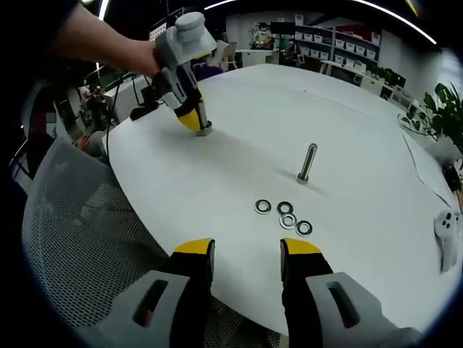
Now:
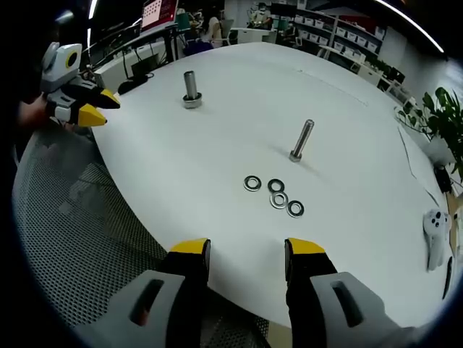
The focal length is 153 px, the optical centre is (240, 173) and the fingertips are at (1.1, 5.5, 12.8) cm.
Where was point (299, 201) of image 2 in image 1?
[307, 221]
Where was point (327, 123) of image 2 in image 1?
[332, 142]
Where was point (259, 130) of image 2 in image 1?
[266, 155]
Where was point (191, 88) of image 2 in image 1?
[201, 117]
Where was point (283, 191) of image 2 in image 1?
[292, 213]
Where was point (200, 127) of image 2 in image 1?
[211, 154]
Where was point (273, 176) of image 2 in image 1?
[282, 199]
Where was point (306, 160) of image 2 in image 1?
[312, 182]
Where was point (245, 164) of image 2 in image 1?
[254, 188]
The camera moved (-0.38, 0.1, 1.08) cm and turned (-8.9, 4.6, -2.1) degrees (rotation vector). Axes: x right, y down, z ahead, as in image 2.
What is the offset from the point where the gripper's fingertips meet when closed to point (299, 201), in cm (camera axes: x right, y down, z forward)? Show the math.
Match in image 1: (307, 221)
Lens distortion: too large to triangulate
Estimated depth ~ 16.2 cm
Right of the camera ~ 6.7 cm
Down from the camera ~ 3.2 cm
Offset = (right, down, depth) - fingertips = (6.7, 3.2, 16.2) - (1.1, 5.5, 12.8) = (5.6, -2.3, 3.4) cm
Would the fingertips close on that exact spot? no
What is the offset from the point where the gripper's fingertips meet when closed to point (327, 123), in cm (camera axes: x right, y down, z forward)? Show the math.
Match in image 1: (332, 142)
Lens distortion: too large to triangulate
Estimated depth ~ 25.0 cm
Right of the camera ~ 16.8 cm
Down from the camera ~ -9.6 cm
Offset = (right, down, depth) - fingertips = (16.8, -9.6, 25.0) - (1.1, 5.5, 12.8) = (15.7, -15.1, 12.2) cm
Would the fingertips close on that exact spot? no
